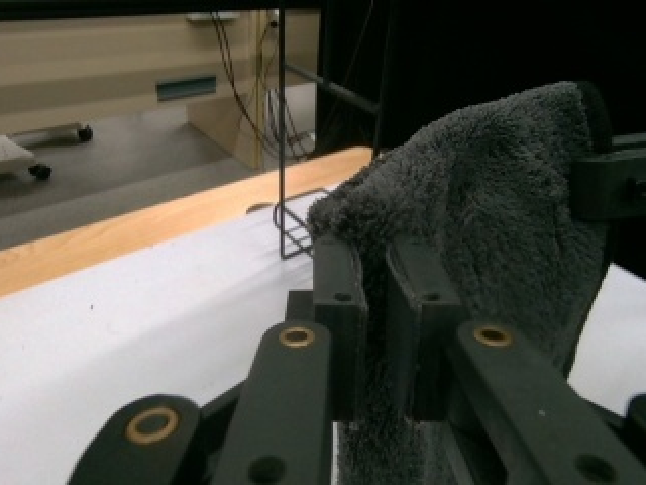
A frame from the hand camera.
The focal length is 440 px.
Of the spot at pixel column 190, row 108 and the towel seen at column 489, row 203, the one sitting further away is the spot at pixel column 190, row 108.
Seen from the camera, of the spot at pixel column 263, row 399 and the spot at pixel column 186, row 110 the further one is the spot at pixel column 186, row 110.
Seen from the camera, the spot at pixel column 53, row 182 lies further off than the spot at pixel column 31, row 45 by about 0.45 metres.
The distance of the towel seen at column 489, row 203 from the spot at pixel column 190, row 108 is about 2.11 metres.
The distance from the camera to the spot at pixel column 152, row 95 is 1.41 metres.
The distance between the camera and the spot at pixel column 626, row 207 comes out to 0.16 metres.
